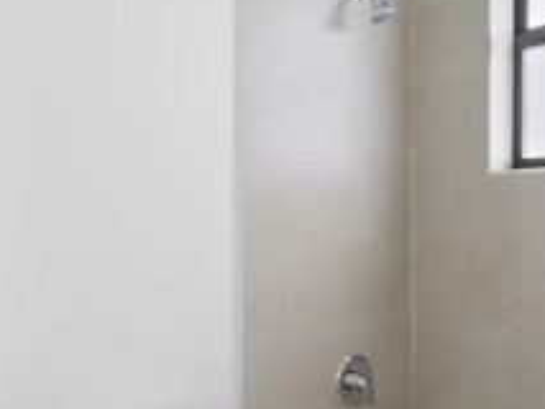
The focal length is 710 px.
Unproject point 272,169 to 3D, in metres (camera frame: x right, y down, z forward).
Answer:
(0.00, -0.10, 2.14)

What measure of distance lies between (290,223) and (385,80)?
67cm

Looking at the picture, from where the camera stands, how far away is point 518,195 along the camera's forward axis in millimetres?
2249

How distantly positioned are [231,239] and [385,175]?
700 millimetres

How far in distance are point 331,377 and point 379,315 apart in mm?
308

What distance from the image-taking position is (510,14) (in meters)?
2.42

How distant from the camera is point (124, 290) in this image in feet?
5.99

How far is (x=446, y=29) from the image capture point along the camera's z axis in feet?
8.09

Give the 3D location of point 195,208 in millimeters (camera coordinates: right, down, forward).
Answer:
(-210, 14, 1973)

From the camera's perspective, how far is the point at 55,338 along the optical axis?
170 centimetres

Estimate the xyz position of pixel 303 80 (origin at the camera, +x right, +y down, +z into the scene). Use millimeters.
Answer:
(100, -384, 2232)

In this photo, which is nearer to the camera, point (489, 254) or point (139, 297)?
point (139, 297)

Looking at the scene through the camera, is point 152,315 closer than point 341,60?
Yes

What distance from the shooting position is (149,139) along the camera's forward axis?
1884 millimetres

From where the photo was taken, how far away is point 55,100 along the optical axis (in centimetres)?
172

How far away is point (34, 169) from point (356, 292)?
1150 mm

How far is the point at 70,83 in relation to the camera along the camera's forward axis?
5.73 feet

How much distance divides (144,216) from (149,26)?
50 centimetres

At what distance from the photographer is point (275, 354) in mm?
2126

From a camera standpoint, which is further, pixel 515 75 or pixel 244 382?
pixel 515 75

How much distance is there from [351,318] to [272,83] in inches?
32.2
